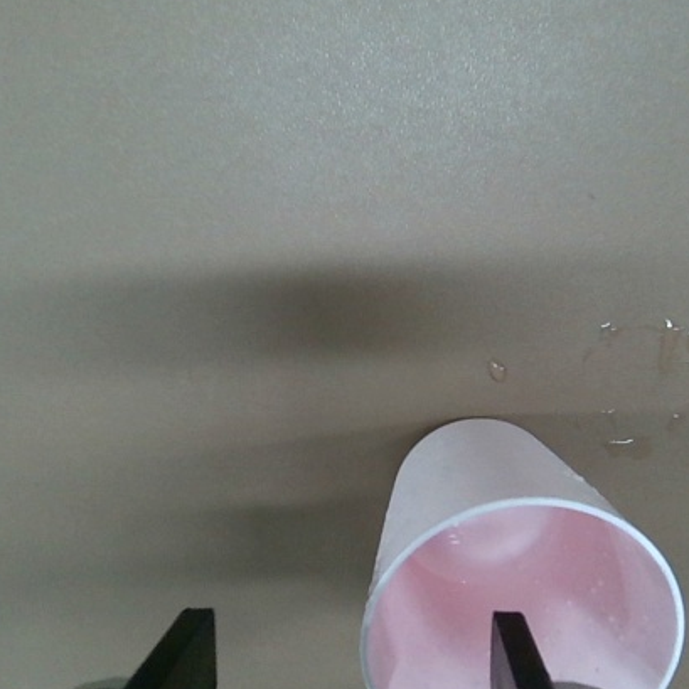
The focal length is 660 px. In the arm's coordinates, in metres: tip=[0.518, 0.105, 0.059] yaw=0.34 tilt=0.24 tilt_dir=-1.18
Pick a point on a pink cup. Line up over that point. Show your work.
Pink cup: pixel (496, 528)
Going straight down, the gripper lands at: (361, 511)
Gap right in the image ≈ 0.046 m
Gap up in the image ≈ -0.005 m
Image right, in the arm's axes = (cos(yaw), sin(yaw)) = (cos(0.34), sin(0.34)) = (0.943, 0.333)
Image up, in the arm's axes = (-sin(yaw), cos(yaw)) = (-0.333, 0.943)
Move = gap right × image right + gap up × image up = 0.046 × (0.943, 0.333) + (-0.005) × (-0.333, 0.943) = (0.045, 0.011) m
Target = tip + move = (0.518, 0.105) + (0.045, 0.011) = (0.563, 0.116) m
Distance to move = √(0.045² + 0.011²) = 0.046 m
Already lined up (within 0.02 m)? 0.046 ≥ 0.02, so no
